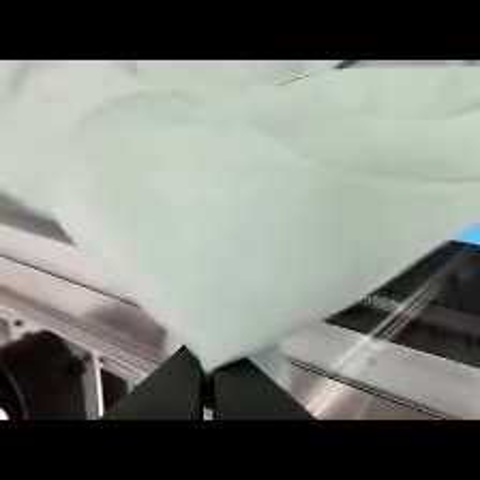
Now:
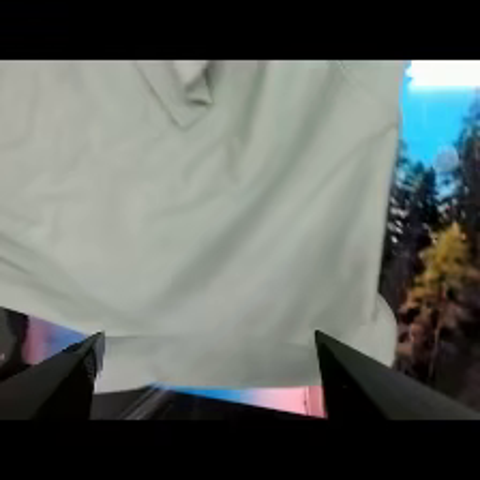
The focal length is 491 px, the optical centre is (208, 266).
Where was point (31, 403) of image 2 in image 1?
on the gripper
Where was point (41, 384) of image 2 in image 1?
on the gripper
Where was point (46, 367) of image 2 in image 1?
on the gripper
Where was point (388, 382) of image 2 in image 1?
on the gripper
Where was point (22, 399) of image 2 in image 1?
on the gripper
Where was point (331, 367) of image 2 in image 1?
on the gripper
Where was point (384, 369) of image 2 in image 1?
on the gripper
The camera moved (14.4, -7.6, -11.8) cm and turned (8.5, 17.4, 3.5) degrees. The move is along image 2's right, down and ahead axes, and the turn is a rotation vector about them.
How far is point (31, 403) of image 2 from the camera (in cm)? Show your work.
Match in image 1: it moves with the camera, so can't triangulate
Depth ~ 13.5 cm
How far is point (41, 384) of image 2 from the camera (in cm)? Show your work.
Match in image 1: it moves with the camera, so can't triangulate
Depth ~ 14.6 cm
